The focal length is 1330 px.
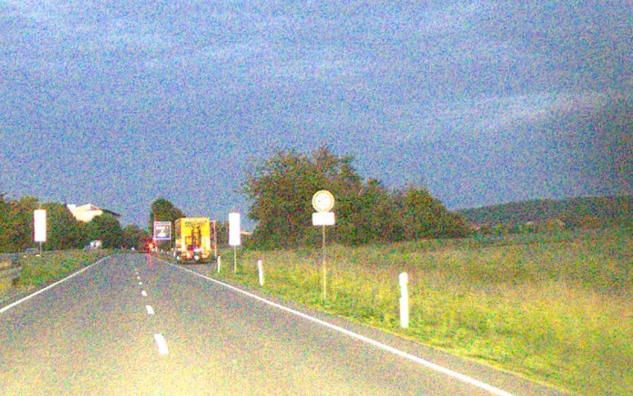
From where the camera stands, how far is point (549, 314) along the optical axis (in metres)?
22.6

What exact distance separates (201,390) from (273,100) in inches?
967

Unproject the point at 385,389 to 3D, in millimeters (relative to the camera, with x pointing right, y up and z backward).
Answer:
(757, -2002, -14652)

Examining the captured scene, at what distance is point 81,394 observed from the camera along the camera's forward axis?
1367cm

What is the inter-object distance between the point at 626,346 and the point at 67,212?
5982 cm

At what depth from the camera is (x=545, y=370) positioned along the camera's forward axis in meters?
17.5

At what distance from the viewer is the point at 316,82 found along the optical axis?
38.3 metres

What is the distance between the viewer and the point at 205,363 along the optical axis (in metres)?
17.6

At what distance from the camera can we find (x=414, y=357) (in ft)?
61.7

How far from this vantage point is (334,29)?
38.2m

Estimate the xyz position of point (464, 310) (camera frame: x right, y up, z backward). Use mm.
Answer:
(3098, -2261, -28273)

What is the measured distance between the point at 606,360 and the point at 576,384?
7.20ft

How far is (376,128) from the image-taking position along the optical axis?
38.2 meters

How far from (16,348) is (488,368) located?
704 centimetres

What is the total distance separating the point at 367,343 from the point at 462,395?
7.40m

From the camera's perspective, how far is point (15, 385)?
14.4m

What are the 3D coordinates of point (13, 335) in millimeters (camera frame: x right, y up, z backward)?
(-5168, -2232, -22310)
